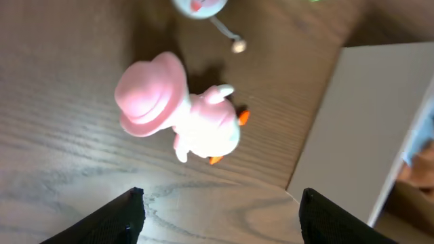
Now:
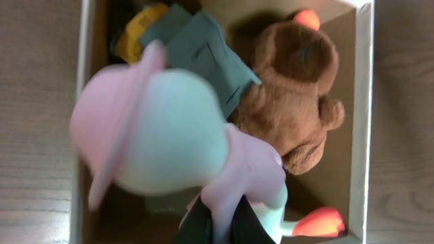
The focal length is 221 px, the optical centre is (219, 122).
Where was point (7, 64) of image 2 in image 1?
[275, 84]
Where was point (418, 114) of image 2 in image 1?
out of view
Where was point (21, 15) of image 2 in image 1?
[291, 51]
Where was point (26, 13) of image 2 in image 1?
[294, 50]
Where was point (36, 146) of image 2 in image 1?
[270, 140]
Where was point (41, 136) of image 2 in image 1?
[275, 134]
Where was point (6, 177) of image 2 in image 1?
[252, 156]
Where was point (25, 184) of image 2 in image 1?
[258, 162]
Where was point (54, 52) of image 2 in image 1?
[299, 79]
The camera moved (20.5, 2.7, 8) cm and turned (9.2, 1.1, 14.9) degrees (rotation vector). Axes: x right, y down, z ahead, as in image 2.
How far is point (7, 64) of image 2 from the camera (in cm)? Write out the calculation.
Match in image 1: (275, 84)
Lens distortion: small
With the camera's turn undone = (275, 84) rotated by (-9.2, -1.1, -14.9) degrees = (263, 107)
Parallax in x = 263 - 7 = 256 px
Pixels from centre = 263 - 219 = 44 px
Depth = (focal length × move right - pixels from centre × move ahead) / parallax = (221 × 20.5 - 44 × 8) / 256 = (4530.5 - 352) / 256 = 4178.5 / 256 = 16.3 cm
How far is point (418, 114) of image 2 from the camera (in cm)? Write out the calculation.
Match in image 1: out of view, so can't triangulate
Estimated depth ≈ 36.6 cm
